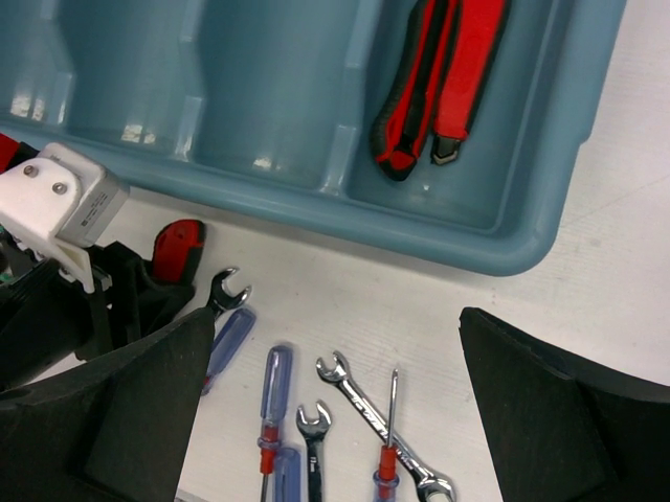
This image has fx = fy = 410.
Which way should the camera turn, left or right, for the red-and-black tool handle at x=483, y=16 to still be visible after whatever is at the centre of the current view has left the frame?
Answer:
right
Which way, right or left, should you tell someone standing behind the camera and facing the same way to turn so the red-and-black tool handle is straight ahead?
Answer:
right
